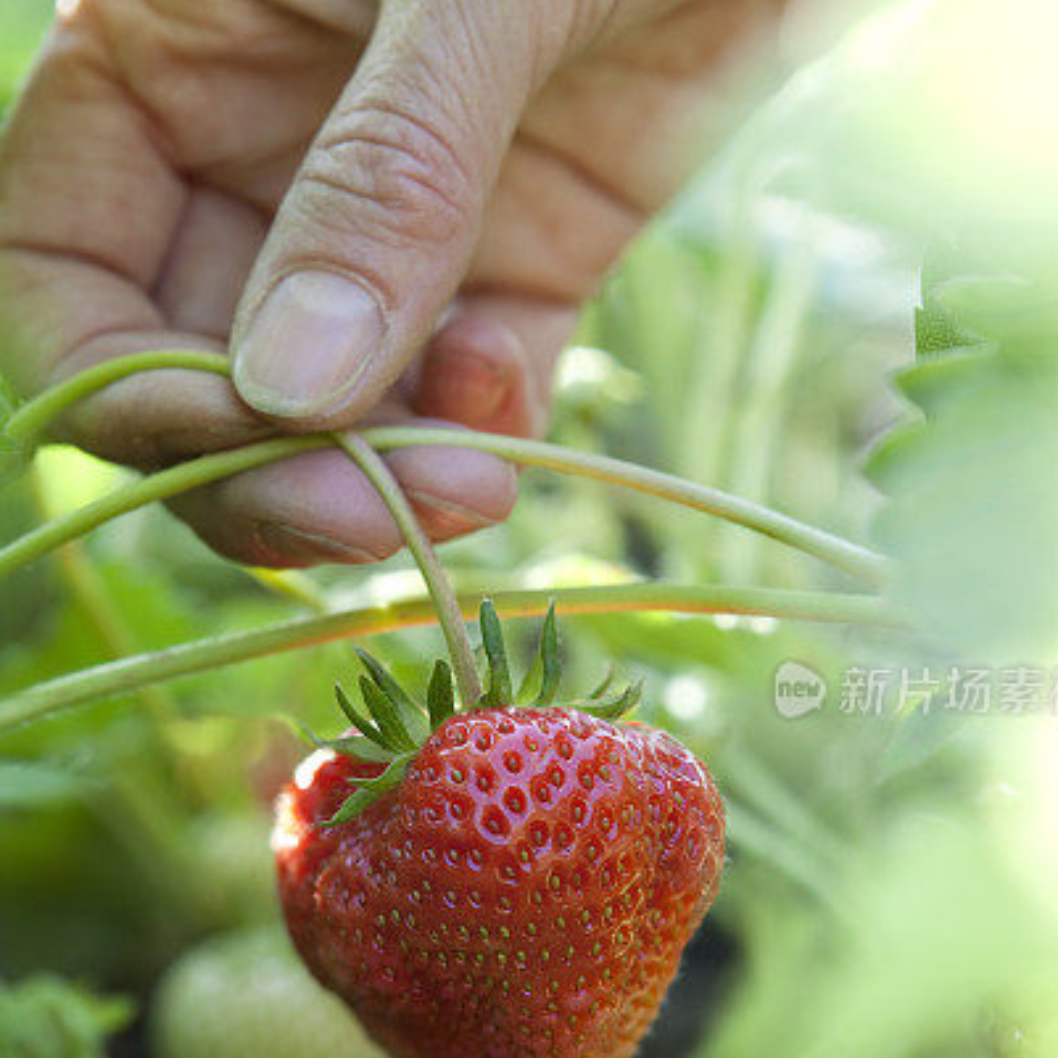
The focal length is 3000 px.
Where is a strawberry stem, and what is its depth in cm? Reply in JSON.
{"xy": [375, 626], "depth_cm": 27.6}
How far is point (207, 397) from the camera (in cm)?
28.4
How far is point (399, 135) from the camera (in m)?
0.30
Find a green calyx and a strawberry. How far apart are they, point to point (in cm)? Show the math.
Green calyx: at (439, 703), depth ≈ 26.5 cm
Strawberry: at (502, 882), depth ≈ 24.8 cm
Offset in the image plane ≈ 1.6 cm
Depth offset = 26.5 − 24.8 = 1.7 cm
Straight-line distance = √(offset in the image plane² + depth offset²) = √(1.6² + 1.7²) = 2.3 cm
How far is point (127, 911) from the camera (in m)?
0.40
